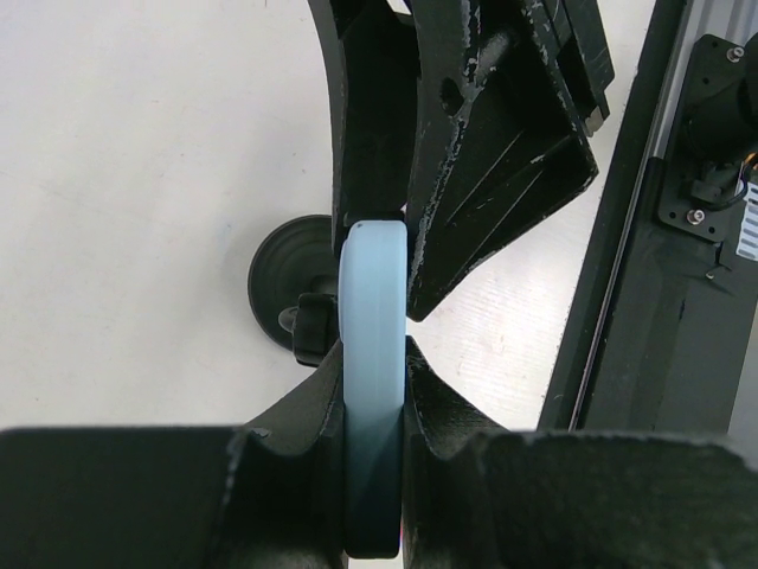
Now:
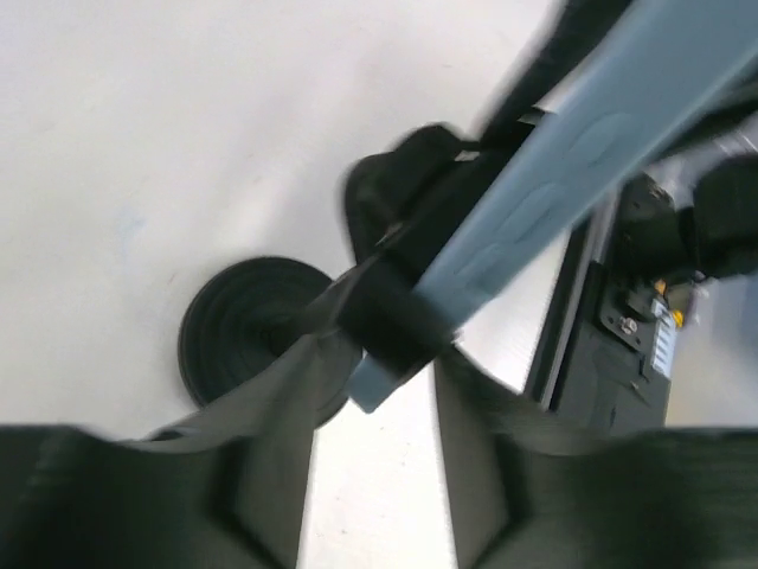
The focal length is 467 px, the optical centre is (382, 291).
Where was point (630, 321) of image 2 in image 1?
[696, 212]
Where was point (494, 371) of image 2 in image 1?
[540, 287]
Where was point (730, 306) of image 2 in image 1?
out of view
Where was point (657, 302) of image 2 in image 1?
[745, 182]
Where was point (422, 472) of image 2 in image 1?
[477, 378]
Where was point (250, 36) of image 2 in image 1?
[277, 54]
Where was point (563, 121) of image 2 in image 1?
moved
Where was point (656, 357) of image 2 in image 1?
[742, 242]
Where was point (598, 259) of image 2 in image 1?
[657, 153]
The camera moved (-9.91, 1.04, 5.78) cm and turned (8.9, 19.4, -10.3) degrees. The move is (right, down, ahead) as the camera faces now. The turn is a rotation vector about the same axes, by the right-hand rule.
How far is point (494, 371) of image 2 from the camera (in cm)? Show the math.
Same point in image 1: (540, 287)
Lens distortion: small
Without the rotation = (540, 287) rotated by (-8.9, -19.4, 10.3) degrees = (370, 372)
Disparity in x = 370 - 494 = -124 px
Pixels from centre = 370 - 382 = -12 px
Depth = (focal length · move right - pixels from centre · move ahead) / disparity = (467 · (-9.91) - (-12) · 5.78) / (-124) = (-4627.97 - (-69.36)) / (-124) = -4558.61 / (-124) = 36.8 cm
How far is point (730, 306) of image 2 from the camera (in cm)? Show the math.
Same point in image 1: out of view, so can't triangulate
Estimated depth ≈ 54.4 cm
